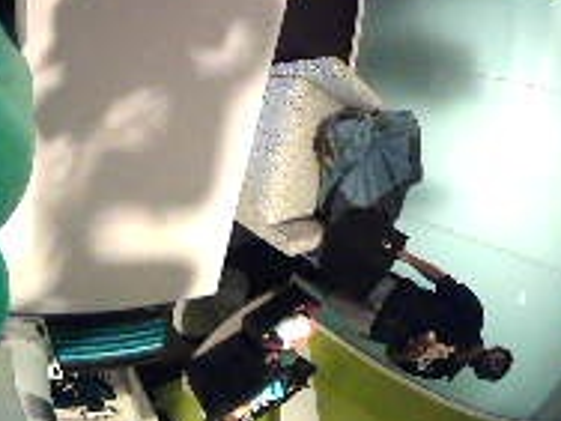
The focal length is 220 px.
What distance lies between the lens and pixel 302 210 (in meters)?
1.146

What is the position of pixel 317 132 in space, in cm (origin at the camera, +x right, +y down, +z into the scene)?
(18.4, -36.0, 102.1)

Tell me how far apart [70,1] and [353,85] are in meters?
1.003

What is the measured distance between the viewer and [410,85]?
1.559 m

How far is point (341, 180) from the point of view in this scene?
3.828 feet

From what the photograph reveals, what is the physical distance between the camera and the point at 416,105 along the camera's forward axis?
1554mm

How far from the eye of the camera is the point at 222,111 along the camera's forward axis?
0.994 ft

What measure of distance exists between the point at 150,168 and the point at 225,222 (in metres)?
0.165

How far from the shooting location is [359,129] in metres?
1.002

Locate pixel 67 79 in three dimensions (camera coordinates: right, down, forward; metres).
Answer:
(-0.225, -0.132, 0.143)

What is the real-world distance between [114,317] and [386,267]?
955 millimetres

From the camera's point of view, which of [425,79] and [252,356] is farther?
[425,79]

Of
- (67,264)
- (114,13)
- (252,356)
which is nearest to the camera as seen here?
(114,13)

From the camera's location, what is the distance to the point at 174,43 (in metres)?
0.212

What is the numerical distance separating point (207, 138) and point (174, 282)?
0.807 feet

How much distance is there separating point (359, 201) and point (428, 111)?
105.9 cm

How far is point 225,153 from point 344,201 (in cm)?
92.3

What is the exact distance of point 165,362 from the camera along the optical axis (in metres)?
1.445

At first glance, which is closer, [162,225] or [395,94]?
[162,225]

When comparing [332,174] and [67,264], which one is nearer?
[67,264]

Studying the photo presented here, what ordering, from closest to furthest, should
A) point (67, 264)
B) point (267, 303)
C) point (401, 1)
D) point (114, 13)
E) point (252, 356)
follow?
point (114, 13) → point (67, 264) → point (252, 356) → point (267, 303) → point (401, 1)

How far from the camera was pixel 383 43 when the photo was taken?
1635mm

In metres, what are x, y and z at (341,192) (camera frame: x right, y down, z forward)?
(0.318, -0.086, 1.155)
